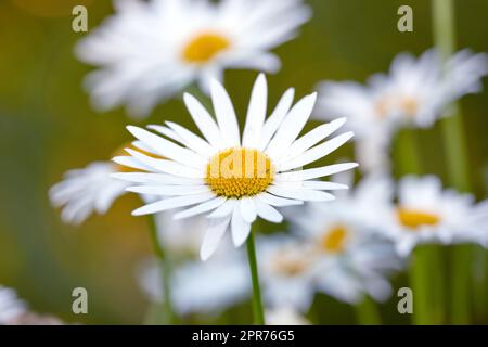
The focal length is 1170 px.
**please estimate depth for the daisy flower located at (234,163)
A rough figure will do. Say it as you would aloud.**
Three hundred seven millimetres.

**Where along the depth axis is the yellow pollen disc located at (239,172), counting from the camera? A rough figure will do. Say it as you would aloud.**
Three hundred four millimetres.

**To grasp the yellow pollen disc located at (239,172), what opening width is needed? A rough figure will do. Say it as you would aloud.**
Eighteen millimetres.

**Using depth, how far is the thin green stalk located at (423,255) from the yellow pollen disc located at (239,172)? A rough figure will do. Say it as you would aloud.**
Eighty-seven millimetres.

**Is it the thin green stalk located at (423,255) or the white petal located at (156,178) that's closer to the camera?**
The white petal.

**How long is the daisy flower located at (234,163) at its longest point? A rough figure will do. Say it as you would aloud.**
Sixty-three millimetres.

